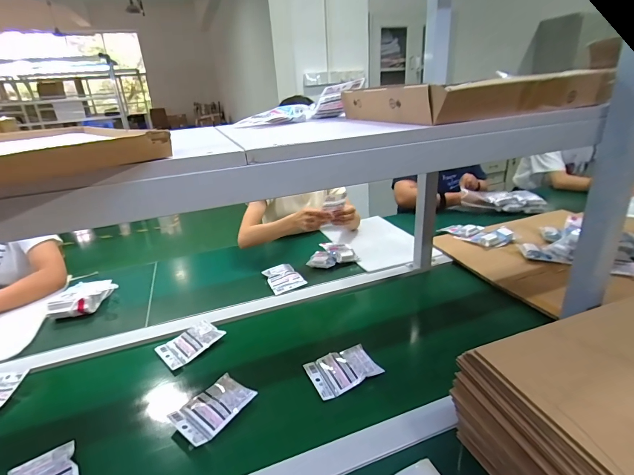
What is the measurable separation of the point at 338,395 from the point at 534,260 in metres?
0.715

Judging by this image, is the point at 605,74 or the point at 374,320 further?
the point at 374,320

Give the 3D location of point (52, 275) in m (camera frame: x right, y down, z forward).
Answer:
(-0.808, 0.116, 1.020)

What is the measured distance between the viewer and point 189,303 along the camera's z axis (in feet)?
3.204

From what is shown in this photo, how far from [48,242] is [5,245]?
117 millimetres

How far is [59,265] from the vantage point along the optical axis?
1039 millimetres

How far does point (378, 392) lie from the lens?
657 millimetres

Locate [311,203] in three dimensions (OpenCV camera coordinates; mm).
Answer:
(-24, -127, 1275)

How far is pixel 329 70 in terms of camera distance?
2.431 meters

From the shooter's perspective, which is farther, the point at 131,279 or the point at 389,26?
the point at 389,26

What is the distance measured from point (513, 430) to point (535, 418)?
0.037m

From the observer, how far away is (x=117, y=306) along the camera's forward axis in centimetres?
95.1

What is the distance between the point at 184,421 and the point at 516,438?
500 mm

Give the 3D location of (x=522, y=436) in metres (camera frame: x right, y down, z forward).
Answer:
(0.242, 0.235, 0.412)

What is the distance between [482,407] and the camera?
0.464 meters

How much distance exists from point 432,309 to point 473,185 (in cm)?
66.3

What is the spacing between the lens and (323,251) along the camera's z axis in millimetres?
1159

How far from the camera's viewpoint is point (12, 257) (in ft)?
3.369

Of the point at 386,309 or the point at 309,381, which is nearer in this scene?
the point at 309,381

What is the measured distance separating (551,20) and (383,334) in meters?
2.322

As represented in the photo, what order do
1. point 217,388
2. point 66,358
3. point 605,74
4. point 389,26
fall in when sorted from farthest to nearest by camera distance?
1. point 389,26
2. point 66,358
3. point 217,388
4. point 605,74

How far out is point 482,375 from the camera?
471 mm

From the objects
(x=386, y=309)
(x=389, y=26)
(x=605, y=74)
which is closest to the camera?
(x=605, y=74)
